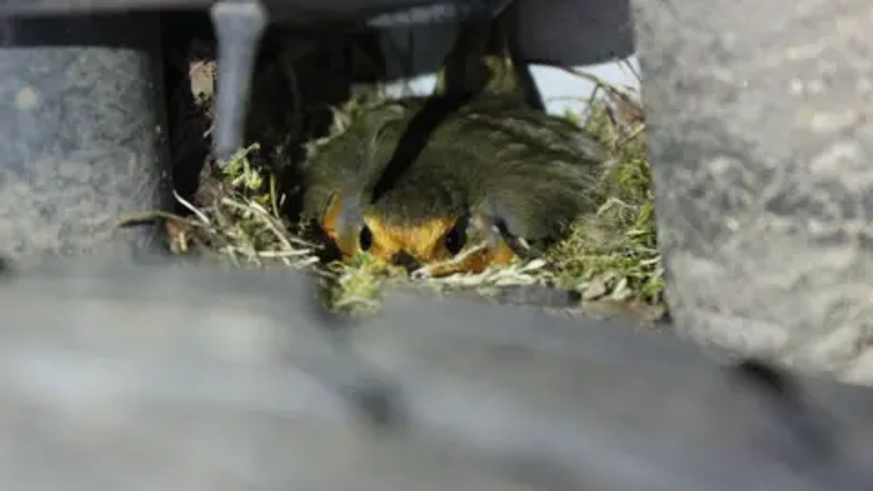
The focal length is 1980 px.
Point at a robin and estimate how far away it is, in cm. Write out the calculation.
Position in the image: (453, 179)
Endpoints: (304, 197), (602, 164)
Span in the image = √((602 − 304)² + (197 − 164)²) = 300 px
Actual span ≈ 7.0 cm
Distance from the camera = focal length × actual span ÷ span in the image = 1980 × 7.0 ÷ 300 = 46.2 cm
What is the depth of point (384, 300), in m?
0.349
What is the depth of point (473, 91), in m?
0.507
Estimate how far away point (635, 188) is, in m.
0.460
